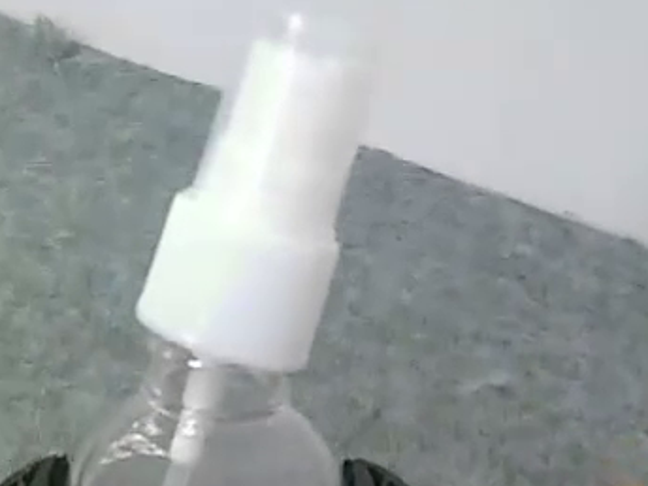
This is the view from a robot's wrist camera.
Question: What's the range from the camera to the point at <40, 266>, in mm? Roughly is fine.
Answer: About 433 mm

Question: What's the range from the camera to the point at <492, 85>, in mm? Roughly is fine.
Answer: About 518 mm

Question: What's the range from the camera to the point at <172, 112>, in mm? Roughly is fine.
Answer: About 532 mm

